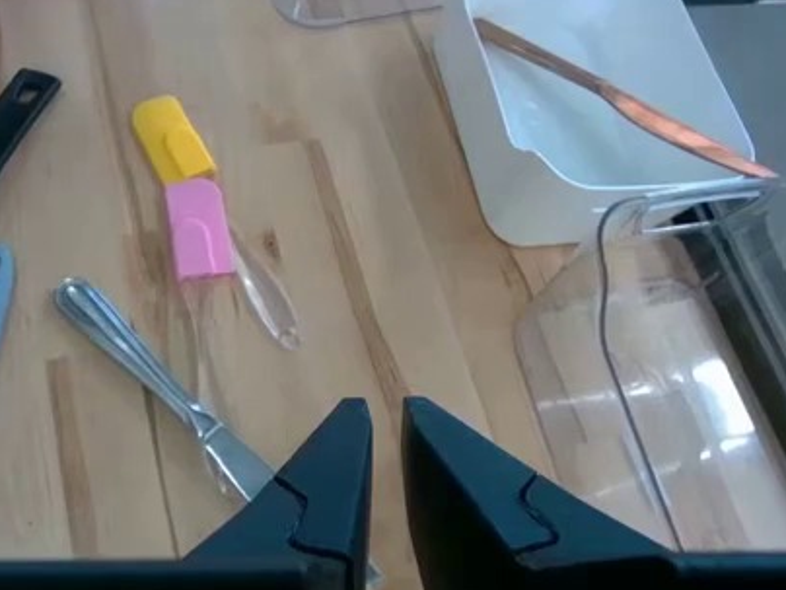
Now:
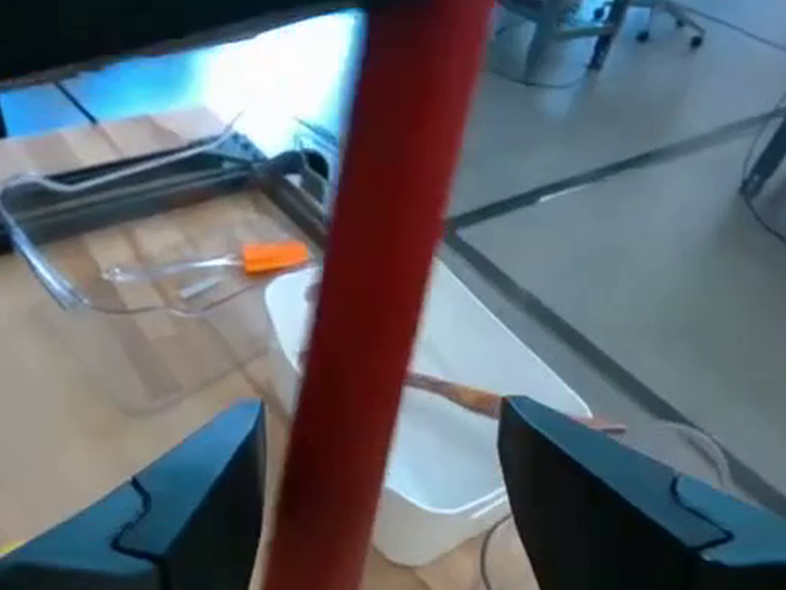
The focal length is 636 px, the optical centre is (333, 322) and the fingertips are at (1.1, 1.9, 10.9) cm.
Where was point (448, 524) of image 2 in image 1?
[578, 207]
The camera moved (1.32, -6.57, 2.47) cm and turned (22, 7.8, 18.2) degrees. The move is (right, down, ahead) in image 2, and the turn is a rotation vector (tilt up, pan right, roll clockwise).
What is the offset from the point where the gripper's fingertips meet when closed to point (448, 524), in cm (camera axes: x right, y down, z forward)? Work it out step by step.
In image 1: (578, 207)
Lens distortion: small
Corrected for the turn = (578, 207) rotated by (-22, -7.8, -18.2) degrees = (473, 396)
Disparity in y = 396 - 524 = -128 px
Pixels from centre = 396 - 322 = 74 px
Depth = (focal length · move down - pixels from centre · move ahead) / disparity = (636 · (-6.57) - 74 · 2.47) / (-128) = (-4178.52 - 182.78) / (-128) = -4361.3 / (-128) = 34.1 cm
Right of the camera = (x - centre x) · depth / focal length = (448 - 333) · 34.1 / 636 = 6.2 cm
Down from the camera = (y - centre y) · depth / focal length = (524 - 322) · 34.1 / 636 = 10.8 cm
From the fingertips = (right, down, depth) - fingertips = (6.2, 10.8, 34.1) - (1.1, 1.9, 10.9) = (5.1, 8.9, 23.2) cm
If I closed now, would that point be between the fingertips? no
